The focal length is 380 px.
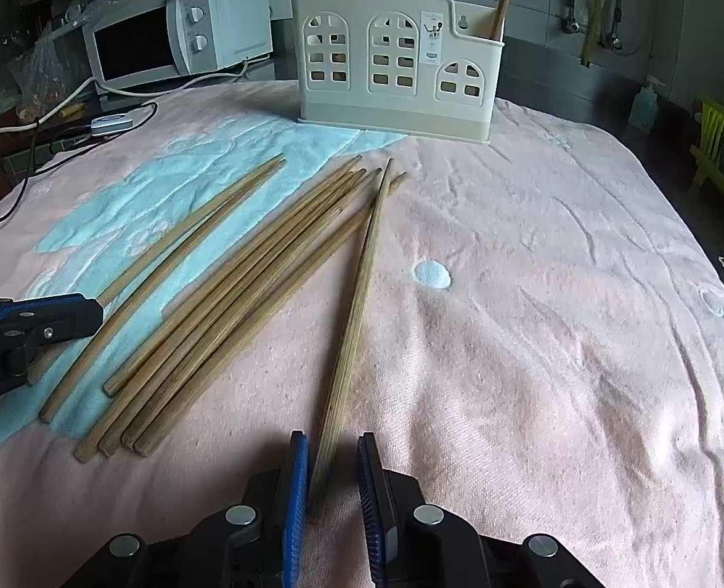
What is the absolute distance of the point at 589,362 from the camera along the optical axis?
154mm

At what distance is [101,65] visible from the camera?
28.73 inches

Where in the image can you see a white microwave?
[182, 36]

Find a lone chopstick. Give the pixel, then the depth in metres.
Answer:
(361,300), 0.173 metres

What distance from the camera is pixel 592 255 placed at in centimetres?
21.6

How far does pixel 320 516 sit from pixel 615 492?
0.373 ft

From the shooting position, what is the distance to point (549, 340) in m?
0.16

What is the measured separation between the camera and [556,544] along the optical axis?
0.191 ft

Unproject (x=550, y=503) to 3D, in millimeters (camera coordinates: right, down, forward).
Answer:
(69, 70, 107)

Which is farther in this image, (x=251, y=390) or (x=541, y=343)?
(x=541, y=343)

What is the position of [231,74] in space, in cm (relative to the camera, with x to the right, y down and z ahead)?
(-26.2, -48.5, 68.8)

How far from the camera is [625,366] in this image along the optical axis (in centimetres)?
15.2

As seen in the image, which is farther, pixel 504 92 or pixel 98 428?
pixel 504 92

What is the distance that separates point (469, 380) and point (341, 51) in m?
0.31

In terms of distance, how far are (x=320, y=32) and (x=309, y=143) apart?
118mm

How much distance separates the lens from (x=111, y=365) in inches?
5.66

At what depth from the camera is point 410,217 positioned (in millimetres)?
229

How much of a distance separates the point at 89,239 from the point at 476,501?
0.28m

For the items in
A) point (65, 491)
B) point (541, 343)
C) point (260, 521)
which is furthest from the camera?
point (541, 343)
